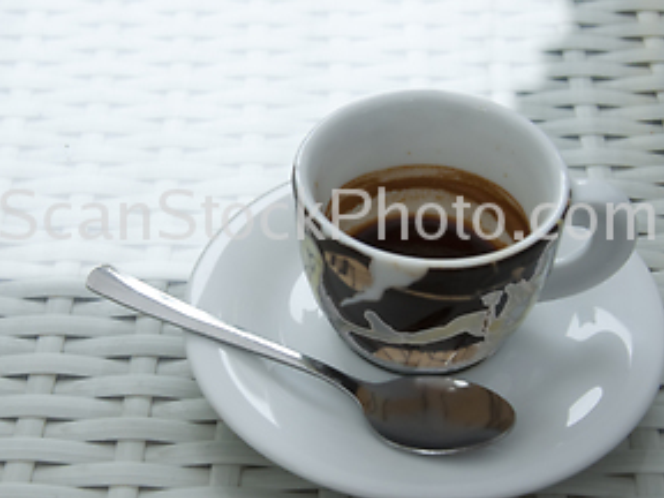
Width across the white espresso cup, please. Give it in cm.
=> 6.7
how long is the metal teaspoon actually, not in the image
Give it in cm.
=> 10.5
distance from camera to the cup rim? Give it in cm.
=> 29.3
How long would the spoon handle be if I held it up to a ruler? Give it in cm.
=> 7.2
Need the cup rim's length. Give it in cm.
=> 6.6
